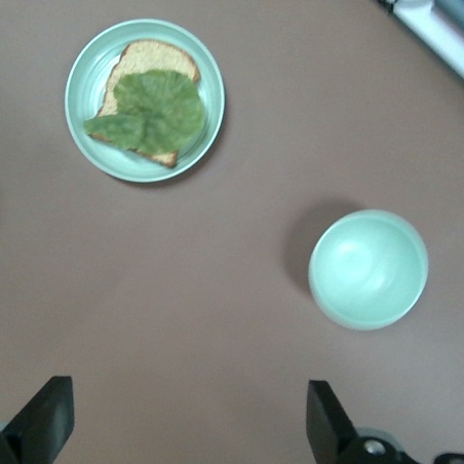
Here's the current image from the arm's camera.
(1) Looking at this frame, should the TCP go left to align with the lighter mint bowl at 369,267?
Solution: nope
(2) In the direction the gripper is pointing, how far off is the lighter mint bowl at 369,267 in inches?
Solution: 13.6 inches
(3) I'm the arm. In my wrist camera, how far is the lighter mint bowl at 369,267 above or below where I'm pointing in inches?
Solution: up 0.4 inches
